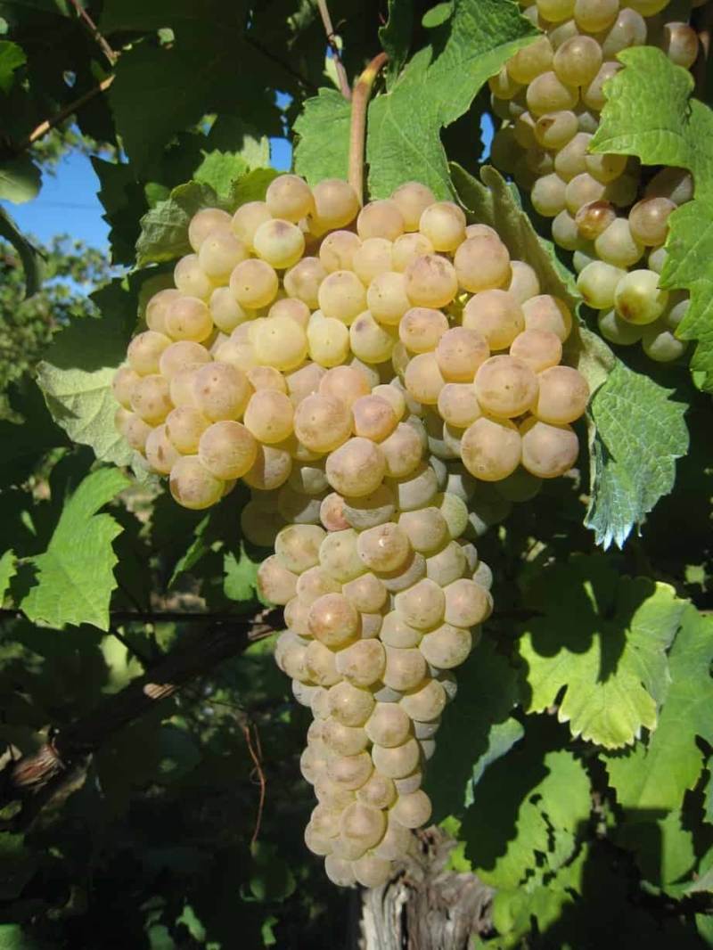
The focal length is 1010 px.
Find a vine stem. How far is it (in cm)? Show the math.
Position in the image: (360, 124)
Edge pixels: (360, 203), (373, 57)
Size in pixels = sqrt((373 - 360)^2 + (203 - 57)^2) = 147 px
Real size: about 4.2 cm
Distance = focal length * real size / size in pixels = 1010 * 4.2 / 147 = 28.9 cm
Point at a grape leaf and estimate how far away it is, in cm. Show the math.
Position in the image: (536, 254)
Edge pixels: (453, 162), (607, 375)
Size in pixels = sqrt((607 - 453)^2 + (375 - 162)^2) = 263 px
Real size: about 6.6 cm
Distance = focal length * real size / size in pixels = 1010 * 6.6 / 263 = 25.3 cm
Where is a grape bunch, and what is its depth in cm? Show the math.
Position in the image: (356, 460)
Edge pixels: (332, 180), (389, 873)
Size in pixels = sqrt((389 - 332)^2 + (873 - 180)^2) = 695 px
Real size: about 18.5 cm
Distance = focal length * real size / size in pixels = 1010 * 18.5 / 695 = 26.9 cm
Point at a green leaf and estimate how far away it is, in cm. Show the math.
Position in the image: (598, 648)
Edge pixels: (588, 557), (608, 747)
Size in pixels = sqrt((608 - 588)^2 + (747 - 557)^2) = 191 px
Real size: about 7.1 cm
Distance = focal length * real size / size in pixels = 1010 * 7.1 / 191 = 37.5 cm
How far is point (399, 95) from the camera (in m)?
0.29
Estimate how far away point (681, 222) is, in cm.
25.9
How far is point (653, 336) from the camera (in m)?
0.29
